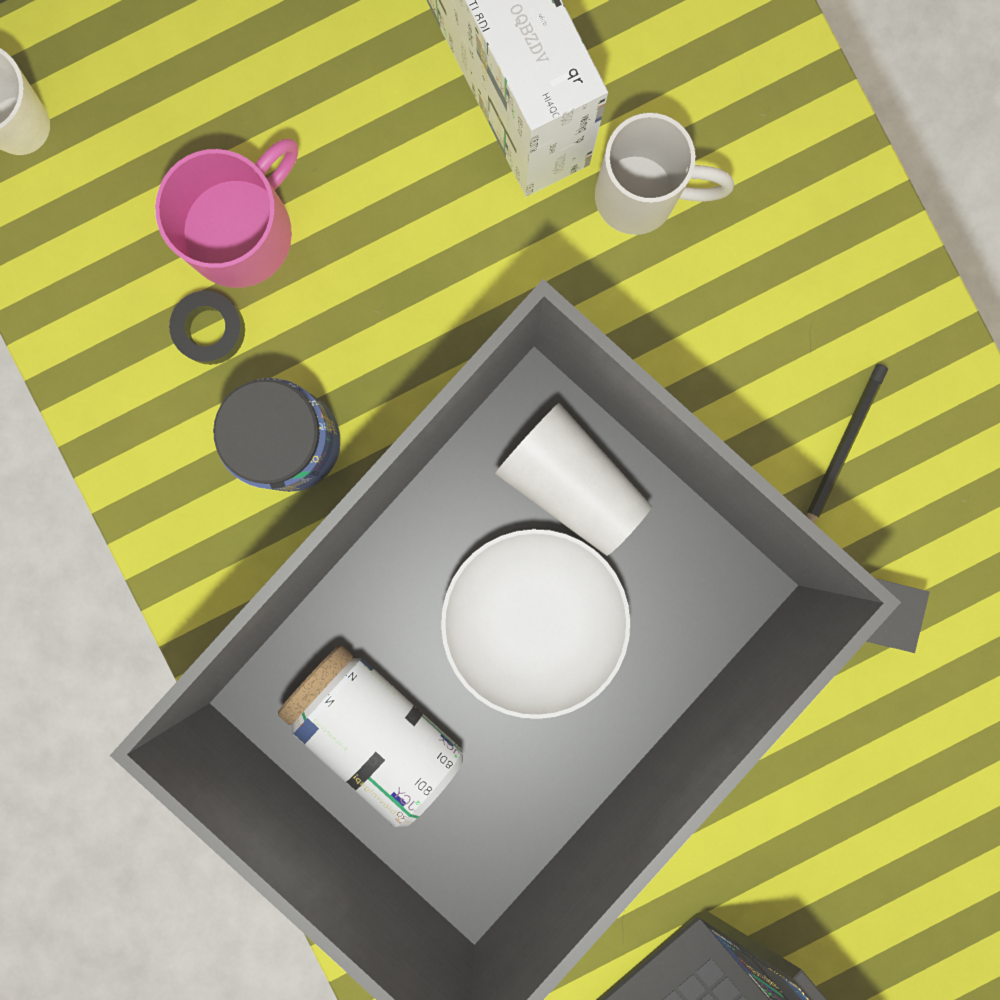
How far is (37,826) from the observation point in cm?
164.5

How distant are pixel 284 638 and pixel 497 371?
0.921ft

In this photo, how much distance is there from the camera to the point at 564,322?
0.785 meters

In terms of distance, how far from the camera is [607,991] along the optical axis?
3.170 feet

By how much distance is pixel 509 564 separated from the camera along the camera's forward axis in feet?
3.165

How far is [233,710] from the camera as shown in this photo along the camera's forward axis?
0.973 m

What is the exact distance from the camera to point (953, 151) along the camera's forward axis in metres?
1.663

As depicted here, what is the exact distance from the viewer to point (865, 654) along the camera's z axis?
0.977 metres

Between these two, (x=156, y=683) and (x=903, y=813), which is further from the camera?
(x=156, y=683)

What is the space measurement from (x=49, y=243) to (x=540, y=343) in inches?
15.97

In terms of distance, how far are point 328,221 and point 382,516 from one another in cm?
24.2

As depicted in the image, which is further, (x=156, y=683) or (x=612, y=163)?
(x=156, y=683)

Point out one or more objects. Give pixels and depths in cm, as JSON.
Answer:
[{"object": "bowl", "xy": [535, 624], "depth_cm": 97.0}, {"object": "mug", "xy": [227, 214], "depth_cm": 97.9}]

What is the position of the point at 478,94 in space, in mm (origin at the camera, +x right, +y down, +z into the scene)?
(-17, -319, 961)

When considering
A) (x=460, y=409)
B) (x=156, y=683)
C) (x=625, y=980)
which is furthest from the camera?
(x=156, y=683)

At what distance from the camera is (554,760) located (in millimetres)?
972

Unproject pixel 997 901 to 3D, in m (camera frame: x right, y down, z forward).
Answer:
(0.397, 0.320, 0.973)

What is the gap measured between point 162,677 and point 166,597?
716mm
